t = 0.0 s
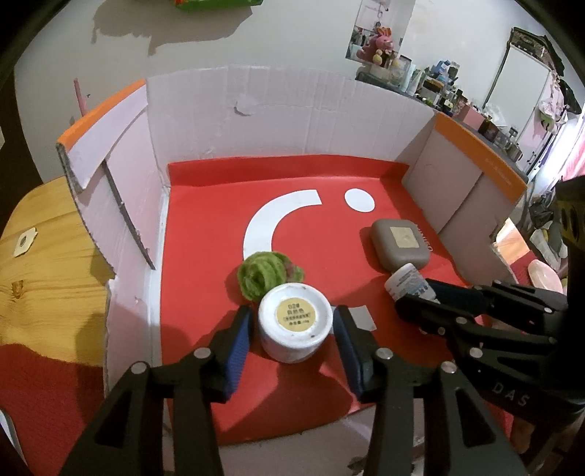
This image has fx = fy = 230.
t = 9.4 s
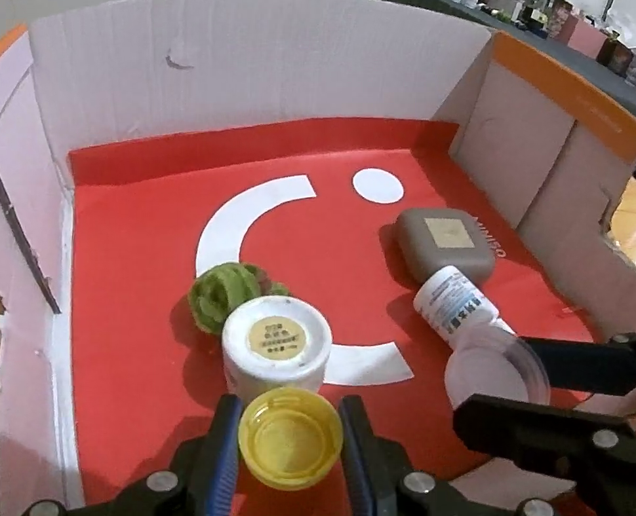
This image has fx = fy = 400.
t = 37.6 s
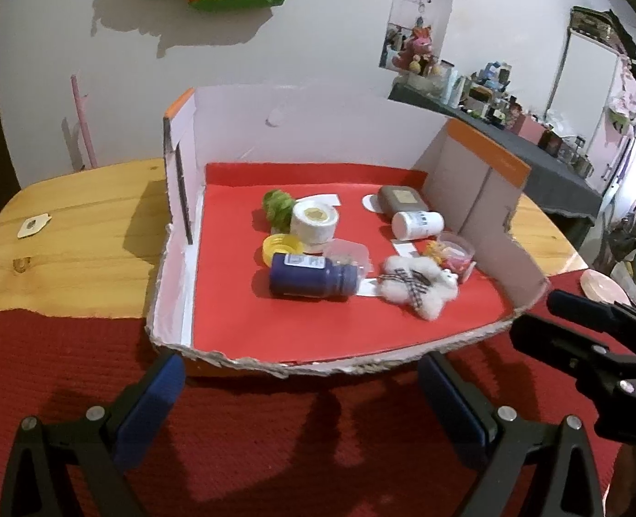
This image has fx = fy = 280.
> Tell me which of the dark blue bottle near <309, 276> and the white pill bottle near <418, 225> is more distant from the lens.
white pill bottle
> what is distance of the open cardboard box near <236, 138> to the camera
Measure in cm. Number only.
24.6
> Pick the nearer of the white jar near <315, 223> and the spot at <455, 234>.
white jar near <315, 223>
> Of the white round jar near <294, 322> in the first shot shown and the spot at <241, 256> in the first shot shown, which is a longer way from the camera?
spot at <241, 256> in the first shot shown
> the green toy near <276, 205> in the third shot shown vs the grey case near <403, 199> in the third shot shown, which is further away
grey case
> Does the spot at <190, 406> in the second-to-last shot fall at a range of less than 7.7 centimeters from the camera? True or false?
false
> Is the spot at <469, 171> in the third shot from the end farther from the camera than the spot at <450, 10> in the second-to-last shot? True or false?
false
